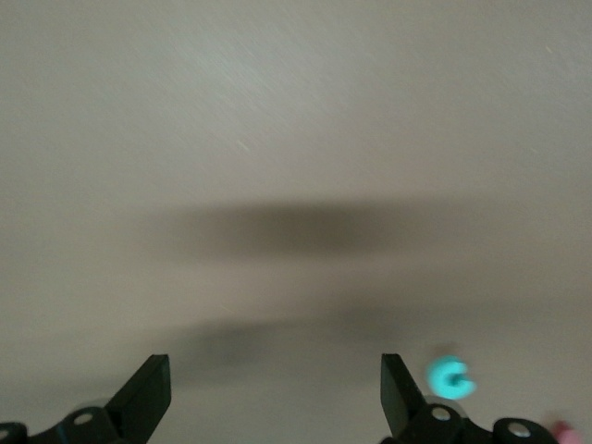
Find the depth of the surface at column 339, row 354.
0.21 m
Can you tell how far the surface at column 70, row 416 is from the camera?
0.10 m
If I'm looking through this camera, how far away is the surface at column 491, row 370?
0.22 m
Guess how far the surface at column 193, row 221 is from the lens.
0.19 m
